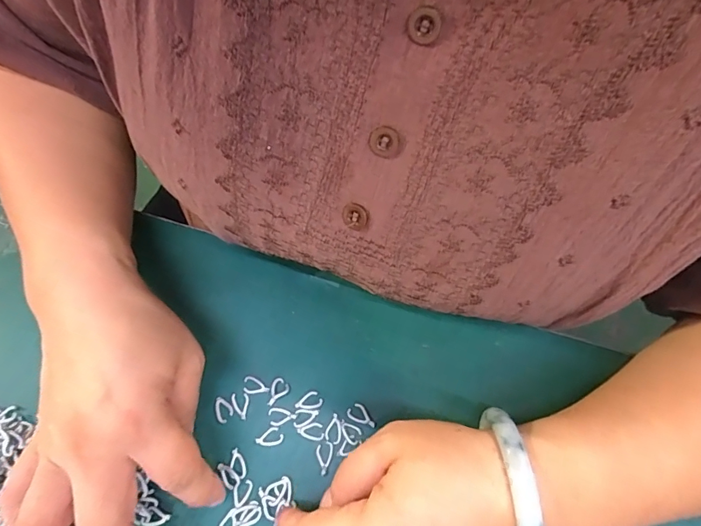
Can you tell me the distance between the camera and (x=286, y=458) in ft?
0.776

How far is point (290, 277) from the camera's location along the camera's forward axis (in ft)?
0.912

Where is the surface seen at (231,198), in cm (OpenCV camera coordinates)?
(-6.0, -3.3, 20.6)

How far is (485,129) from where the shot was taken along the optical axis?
0.159 m

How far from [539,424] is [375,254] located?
111 millimetres

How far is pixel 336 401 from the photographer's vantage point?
0.248 metres

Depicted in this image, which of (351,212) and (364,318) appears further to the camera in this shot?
(364,318)

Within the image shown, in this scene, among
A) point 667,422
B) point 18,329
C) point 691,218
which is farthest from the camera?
point 18,329

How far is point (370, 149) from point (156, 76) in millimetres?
99

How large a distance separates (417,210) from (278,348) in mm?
136

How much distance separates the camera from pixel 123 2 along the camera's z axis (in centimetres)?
16.9

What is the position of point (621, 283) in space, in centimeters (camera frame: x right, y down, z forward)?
(12.9, 1.0, 19.3)

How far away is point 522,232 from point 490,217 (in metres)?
0.015

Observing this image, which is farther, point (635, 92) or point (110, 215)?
point (110, 215)

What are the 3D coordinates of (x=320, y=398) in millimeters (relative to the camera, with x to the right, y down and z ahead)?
(-18, 82, 249)

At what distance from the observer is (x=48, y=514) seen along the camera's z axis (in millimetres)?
172

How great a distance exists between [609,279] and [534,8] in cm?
12.5

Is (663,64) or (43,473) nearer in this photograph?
(663,64)

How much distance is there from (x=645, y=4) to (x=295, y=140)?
0.427 ft

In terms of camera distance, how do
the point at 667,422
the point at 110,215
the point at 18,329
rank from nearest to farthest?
the point at 667,422
the point at 110,215
the point at 18,329

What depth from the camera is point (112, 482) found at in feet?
0.581

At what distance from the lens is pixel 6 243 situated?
29.4 cm

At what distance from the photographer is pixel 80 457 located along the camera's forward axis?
0.174 metres
